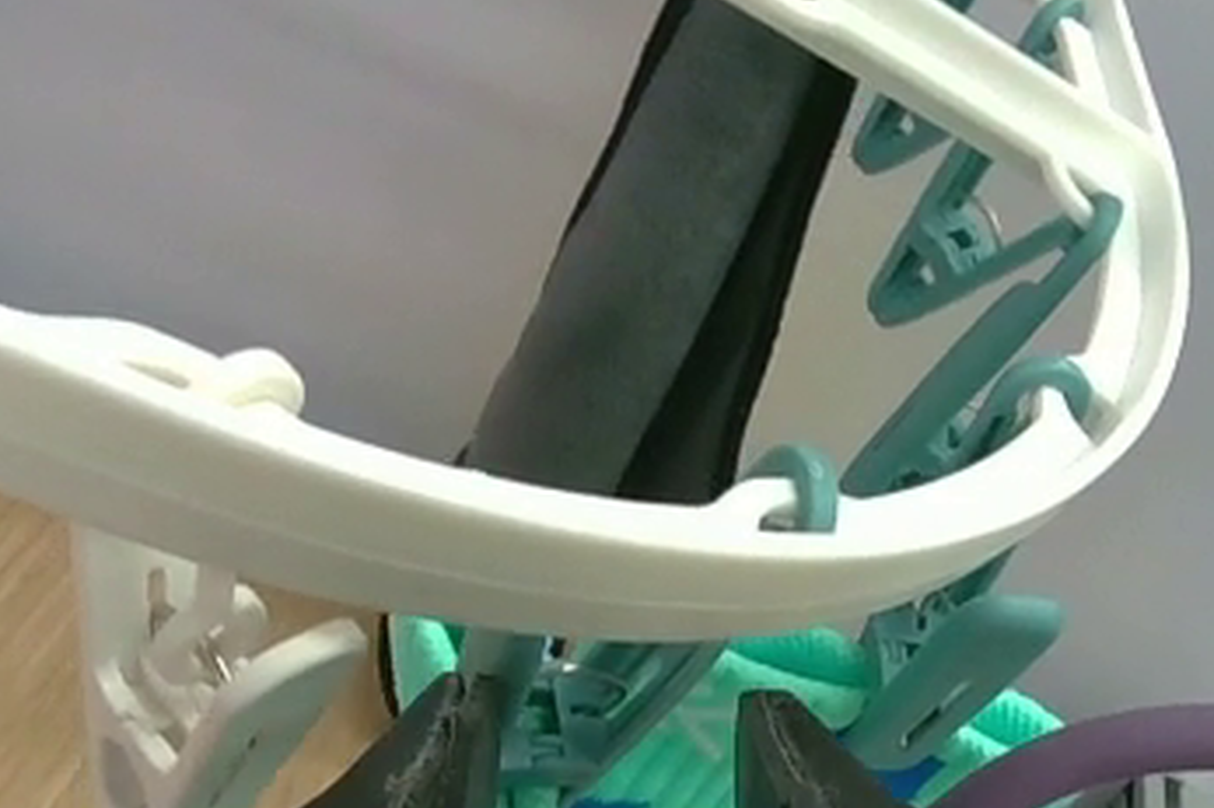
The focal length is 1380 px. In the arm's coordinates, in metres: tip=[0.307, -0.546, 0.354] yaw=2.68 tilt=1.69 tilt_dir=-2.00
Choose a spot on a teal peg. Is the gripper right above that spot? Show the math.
Teal peg: at (572, 687)
Spot straight below the gripper: (612, 721)
Gap right in the picture ≈ -0.003 m
Gap up in the picture ≈ 0.012 m
Picture right, in the arm's axes = (cos(yaw), sin(yaw)) = (cos(2.68), sin(2.68)) = (-0.895, 0.445)
Picture up, in the arm's axes = (-sin(yaw), cos(yaw)) = (-0.445, -0.895)
Move = gap right · picture right + gap up · picture up = -0.003 · (-0.895, 0.445) + 0.012 · (-0.445, -0.895) = (-0.003, -0.012) m
Goal = tip + move = (0.307, -0.546) + (-0.003, -0.012) = (0.304, -0.558) m
Distance to move = √((-0.003)² + (-0.012)²) = 0.012 m
Lined up (within 0.02 m)? 0.012 < 0.02, so yes
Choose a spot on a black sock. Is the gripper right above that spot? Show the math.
Black sock: at (676, 232)
Spot straight below the gripper: (612, 721)
Gap right in the picture ≈ 0.008 m
Gap up in the picture ≈ 0.094 m
Picture right, in the arm's axes = (cos(yaw), sin(yaw)) = (cos(2.68), sin(2.68)) = (-0.895, 0.445)
Picture up, in the arm's axes = (-sin(yaw), cos(yaw)) = (-0.445, -0.895)
Move = gap right · picture right + gap up · picture up = 0.008 · (-0.895, 0.445) + 0.094 · (-0.445, -0.895) = (-0.049, -0.081) m
Goal = tip + move = (0.307, -0.546) + (-0.049, -0.081) = (0.258, -0.627) m
Distance to move = √((-0.049)² + (-0.081)²) = 0.095 m
Lined up (within 0.02 m)? 0.095 ≥ 0.02, so no
